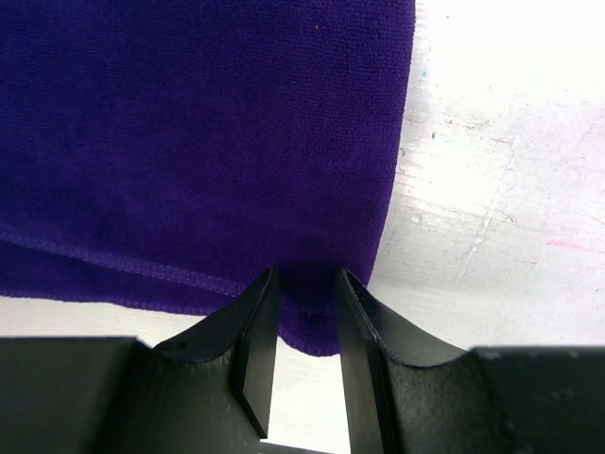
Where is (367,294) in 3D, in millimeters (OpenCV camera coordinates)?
(17, 19, 112)

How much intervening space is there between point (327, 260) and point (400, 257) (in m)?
0.036

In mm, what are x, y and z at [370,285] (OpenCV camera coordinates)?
(30, 26, 184)

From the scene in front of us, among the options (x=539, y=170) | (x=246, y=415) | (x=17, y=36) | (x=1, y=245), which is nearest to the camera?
(x=246, y=415)

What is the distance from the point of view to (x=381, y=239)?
17.3 centimetres

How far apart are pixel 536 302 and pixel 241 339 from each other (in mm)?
164

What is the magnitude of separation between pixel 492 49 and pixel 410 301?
0.115m

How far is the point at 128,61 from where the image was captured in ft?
0.441

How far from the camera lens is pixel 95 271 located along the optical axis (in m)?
0.185

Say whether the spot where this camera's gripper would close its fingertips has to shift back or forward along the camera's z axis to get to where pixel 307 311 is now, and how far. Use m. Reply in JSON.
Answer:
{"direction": "forward", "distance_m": 0.027}

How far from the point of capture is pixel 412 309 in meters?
0.188

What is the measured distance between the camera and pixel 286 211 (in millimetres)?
159

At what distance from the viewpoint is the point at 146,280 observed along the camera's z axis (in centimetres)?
18.3

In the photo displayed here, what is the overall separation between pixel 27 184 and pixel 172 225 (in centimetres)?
6.4

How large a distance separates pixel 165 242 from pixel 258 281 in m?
0.067

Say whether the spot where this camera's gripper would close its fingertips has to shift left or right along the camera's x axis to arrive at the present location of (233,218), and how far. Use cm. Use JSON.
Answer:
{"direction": "left", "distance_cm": 3.2}

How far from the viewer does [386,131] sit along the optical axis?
5.51 inches

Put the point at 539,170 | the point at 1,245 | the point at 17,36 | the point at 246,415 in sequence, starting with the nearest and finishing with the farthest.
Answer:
the point at 246,415, the point at 17,36, the point at 539,170, the point at 1,245

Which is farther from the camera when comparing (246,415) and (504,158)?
(504,158)

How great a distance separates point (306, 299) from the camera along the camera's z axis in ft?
0.571

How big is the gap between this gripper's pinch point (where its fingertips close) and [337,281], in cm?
1.8

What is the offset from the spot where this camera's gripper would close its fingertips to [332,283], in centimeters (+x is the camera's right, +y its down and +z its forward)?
(1.2, 0.5, 2.1)

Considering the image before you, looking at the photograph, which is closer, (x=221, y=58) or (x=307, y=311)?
(x=221, y=58)

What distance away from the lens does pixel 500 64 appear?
138mm

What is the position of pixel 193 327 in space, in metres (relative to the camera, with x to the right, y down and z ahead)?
(-0.027, 0.022, 0.087)

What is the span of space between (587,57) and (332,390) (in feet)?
0.649
